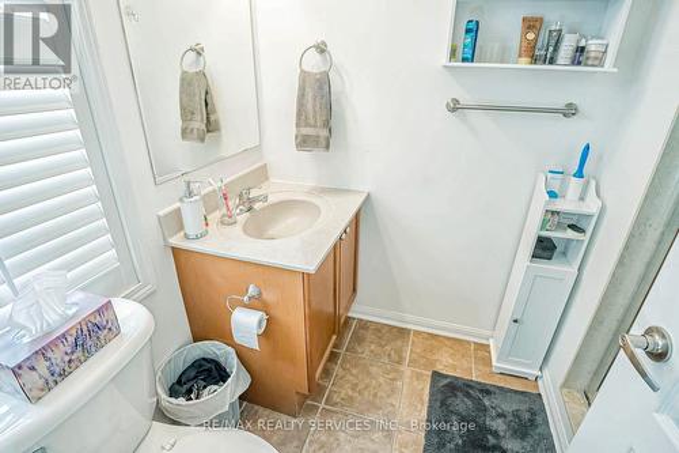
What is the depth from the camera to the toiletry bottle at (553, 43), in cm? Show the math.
Opposite edges: (556, 22), (549, 64)
True size parallel to the image plane ≈ 16.4 cm
Size in the image = √((556 − 549)² + (64 − 22)²) = 43 px
Focal length ≈ 330 px
Distance from the camera = focal length × true size / size in the image = 330 × 16.4 / 43 = 125.9 cm
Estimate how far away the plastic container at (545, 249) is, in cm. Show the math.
Opposite edges: (533, 248), (556, 248)
True size parallel to the image plane ≈ 10.6 cm
Size in the image = 556 − 533 = 23 px
Distance from the camera = focal length × true size / size in the image = 330 × 10.6 / 23 = 152.1 cm
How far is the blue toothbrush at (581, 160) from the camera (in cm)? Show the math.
Opposite edges: (589, 142), (577, 178)
True size parallel to the image plane ≈ 15.5 cm
Size in the image = √((589 − 577)² + (178 − 142)²) = 38 px
Distance from the camera = focal length × true size / size in the image = 330 × 15.5 / 38 = 134.6 cm
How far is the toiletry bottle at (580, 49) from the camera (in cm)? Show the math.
Opposite edges: (584, 36), (576, 65)
True size parallel to the image plane ≈ 11.4 cm
Size in the image = √((584 − 576)² + (65 − 36)²) = 30 px
Distance from the camera = focal length × true size / size in the image = 330 × 11.4 / 30 = 125.4 cm
